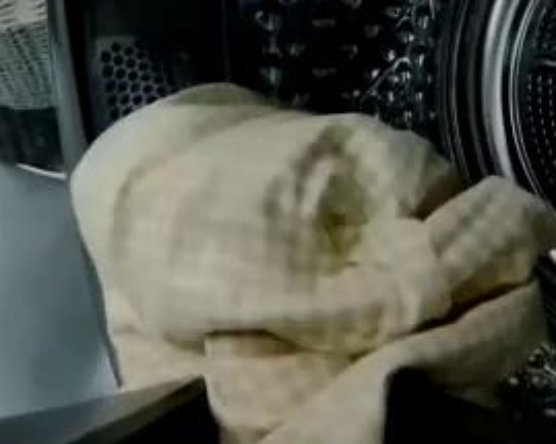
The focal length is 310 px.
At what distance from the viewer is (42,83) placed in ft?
0.973

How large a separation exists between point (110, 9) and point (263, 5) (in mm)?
155

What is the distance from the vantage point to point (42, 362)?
1.040ft

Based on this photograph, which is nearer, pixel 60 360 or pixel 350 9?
pixel 350 9

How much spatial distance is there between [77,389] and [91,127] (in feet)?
1.111

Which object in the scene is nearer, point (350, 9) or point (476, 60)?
point (350, 9)

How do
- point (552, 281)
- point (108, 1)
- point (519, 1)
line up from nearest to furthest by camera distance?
point (108, 1) → point (519, 1) → point (552, 281)

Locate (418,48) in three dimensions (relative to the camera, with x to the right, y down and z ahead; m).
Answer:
(0.169, -0.211, 0.331)

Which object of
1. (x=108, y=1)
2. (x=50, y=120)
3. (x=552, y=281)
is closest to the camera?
(x=108, y=1)

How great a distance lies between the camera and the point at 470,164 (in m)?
0.388

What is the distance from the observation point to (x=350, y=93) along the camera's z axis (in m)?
0.331

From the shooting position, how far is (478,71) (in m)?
0.329

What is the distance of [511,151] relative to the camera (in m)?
0.345

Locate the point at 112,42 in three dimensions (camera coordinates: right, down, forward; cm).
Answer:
(-8.1, -8.8, 13.1)

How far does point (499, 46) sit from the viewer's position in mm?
302

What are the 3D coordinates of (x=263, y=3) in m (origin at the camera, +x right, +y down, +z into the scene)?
(-0.013, -0.185, 0.234)

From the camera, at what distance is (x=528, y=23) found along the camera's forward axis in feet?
0.887

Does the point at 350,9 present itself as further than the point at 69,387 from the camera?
No

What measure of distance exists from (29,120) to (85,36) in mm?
327

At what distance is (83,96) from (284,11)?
19.4 centimetres

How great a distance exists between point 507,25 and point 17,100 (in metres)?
0.593

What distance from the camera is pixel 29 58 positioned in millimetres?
259

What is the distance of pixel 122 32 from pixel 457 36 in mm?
378
